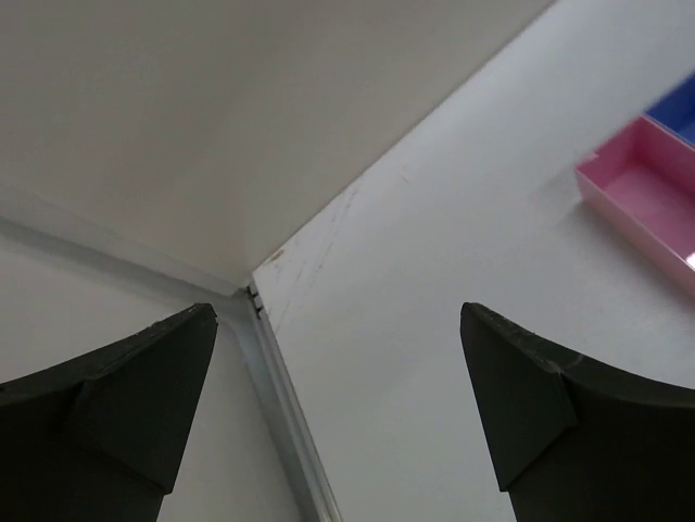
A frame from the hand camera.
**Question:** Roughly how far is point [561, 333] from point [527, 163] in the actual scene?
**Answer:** 20.7 centimetres

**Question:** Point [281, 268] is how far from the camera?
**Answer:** 67.8 centimetres

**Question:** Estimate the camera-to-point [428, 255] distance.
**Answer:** 54.1 centimetres

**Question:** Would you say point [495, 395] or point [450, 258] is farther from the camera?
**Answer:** point [450, 258]

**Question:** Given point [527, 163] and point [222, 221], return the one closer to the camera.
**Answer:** point [527, 163]

